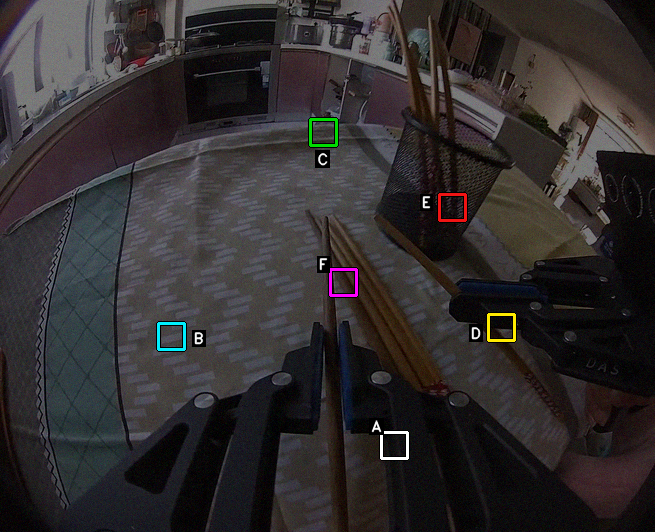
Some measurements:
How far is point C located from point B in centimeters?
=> 28.0
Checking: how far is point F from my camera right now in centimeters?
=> 16.5
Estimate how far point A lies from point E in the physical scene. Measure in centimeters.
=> 15.3
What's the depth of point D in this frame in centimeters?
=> 10.7
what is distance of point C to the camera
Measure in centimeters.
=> 28.9
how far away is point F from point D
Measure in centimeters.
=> 10.2
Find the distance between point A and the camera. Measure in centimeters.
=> 5.2
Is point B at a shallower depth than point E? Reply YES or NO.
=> YES
